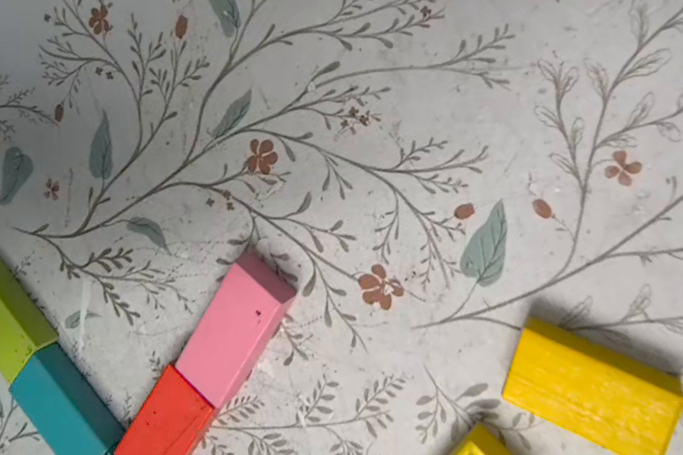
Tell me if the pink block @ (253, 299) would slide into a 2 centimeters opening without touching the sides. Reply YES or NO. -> NO
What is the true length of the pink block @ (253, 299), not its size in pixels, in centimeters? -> ~6.4 centimeters
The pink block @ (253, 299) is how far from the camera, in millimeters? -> ~272 millimeters
